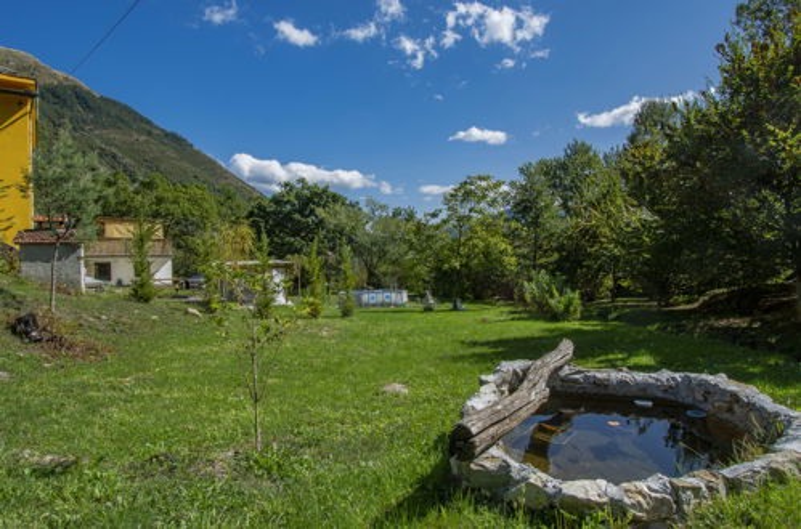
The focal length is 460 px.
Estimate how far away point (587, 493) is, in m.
3.146
